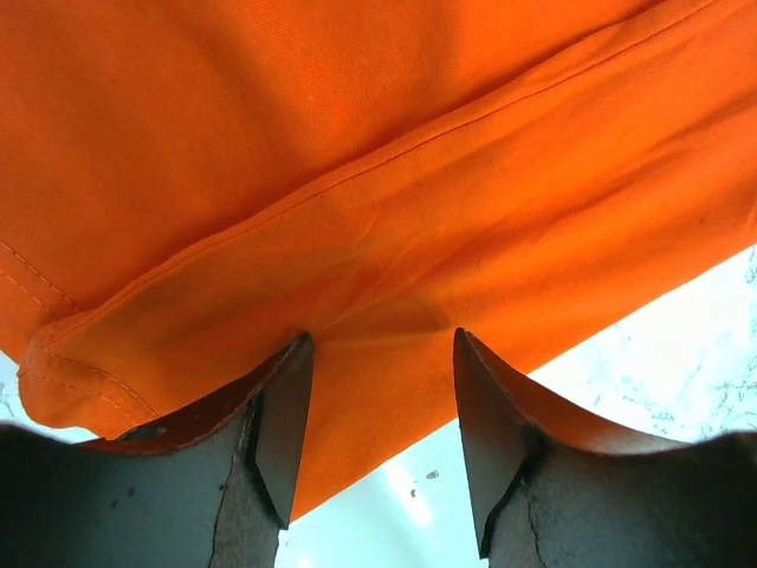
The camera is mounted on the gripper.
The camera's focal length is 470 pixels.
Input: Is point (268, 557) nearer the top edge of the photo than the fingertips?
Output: No.
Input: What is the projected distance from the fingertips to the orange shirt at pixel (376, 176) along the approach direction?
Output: About 2.7 cm.
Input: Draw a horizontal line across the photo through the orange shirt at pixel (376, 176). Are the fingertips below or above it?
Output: Below.
